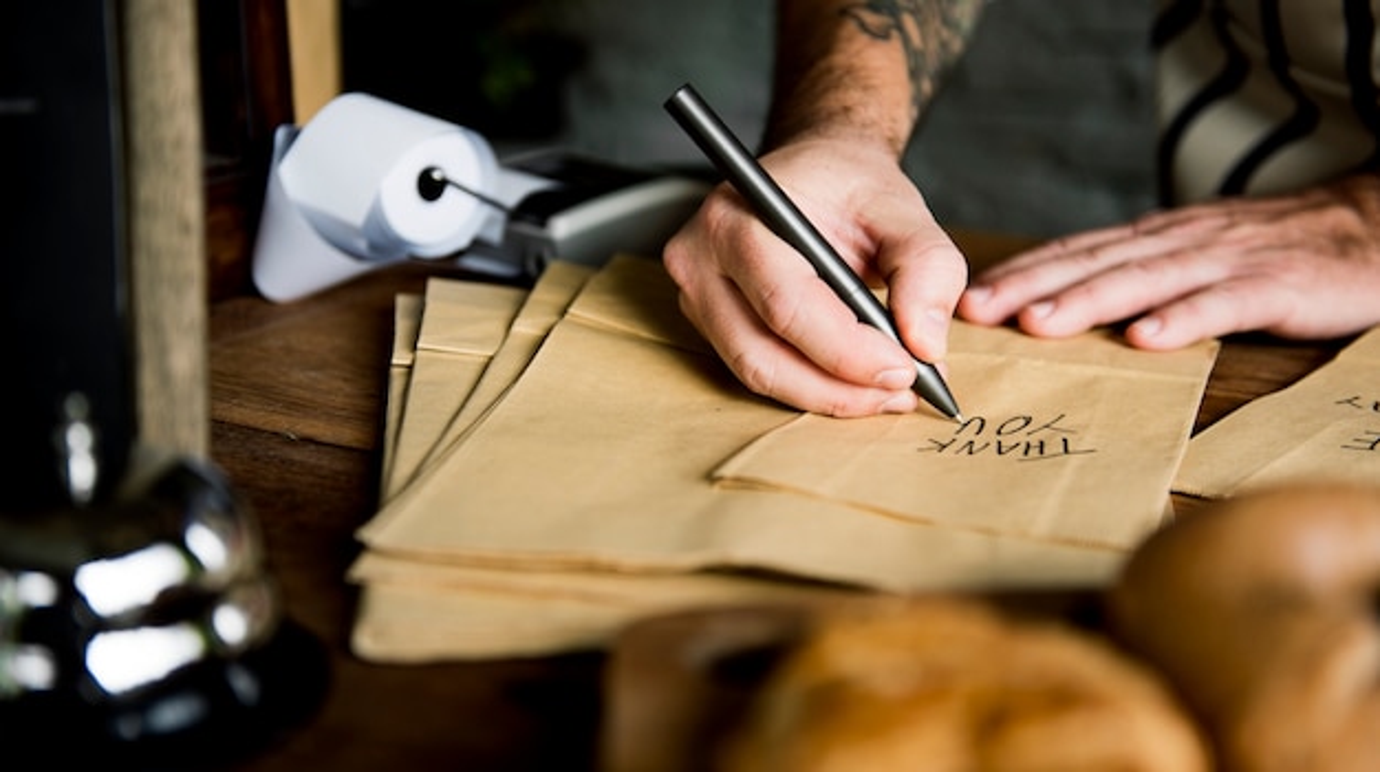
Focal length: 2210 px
1. To pick up the black pen at [794, 230], how wide is it across (cm)? Tell me briefly.
About 0.8 cm across.
2. How far back from the lens is the black pen at [794, 230] (cm)? Tell me briefly.
Around 63.8 cm.
